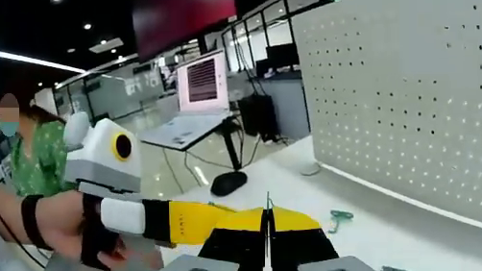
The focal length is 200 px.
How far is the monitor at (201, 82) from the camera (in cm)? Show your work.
True span ≈ 23.1 cm
Endpoints: (199, 56), (204, 112)
Span in the image = √((204 - 199)² + (112 - 56)²) = 56 px
Depth = focal length · true span / span in the image = 200 · 23.1 / 56 = 82.5 cm
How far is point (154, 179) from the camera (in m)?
2.260
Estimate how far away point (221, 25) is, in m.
0.568
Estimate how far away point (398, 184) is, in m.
0.309
